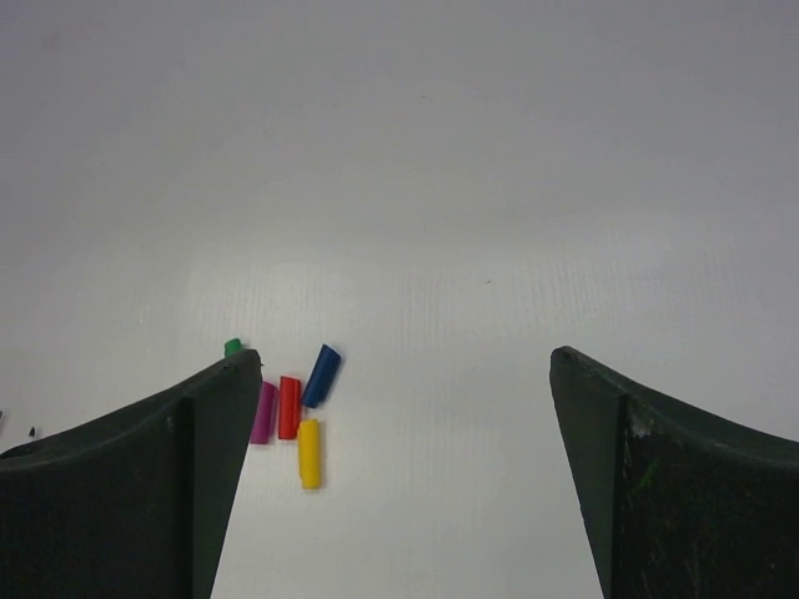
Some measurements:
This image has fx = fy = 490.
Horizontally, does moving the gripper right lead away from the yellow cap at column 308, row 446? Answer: yes
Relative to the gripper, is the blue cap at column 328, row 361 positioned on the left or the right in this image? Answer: left
